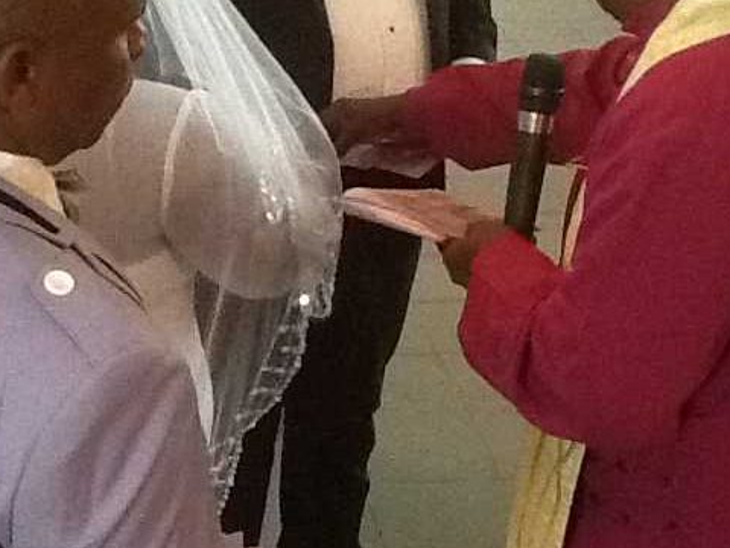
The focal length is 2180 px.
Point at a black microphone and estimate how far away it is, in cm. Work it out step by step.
Position in the image: (533, 140)
Endpoints: (519, 233), (546, 55)
Size in the image = √((546 - 519)² + (233 - 55)²) = 180 px
Actual size ≈ 17.6 cm
Distance = focal length × actual size / size in the image = 2180 × 17.6 / 180 = 213.2 cm
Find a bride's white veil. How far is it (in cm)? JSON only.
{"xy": [244, 136], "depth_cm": 222.7}
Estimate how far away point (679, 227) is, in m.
1.917
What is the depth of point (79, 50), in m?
1.674
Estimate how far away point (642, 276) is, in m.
1.935
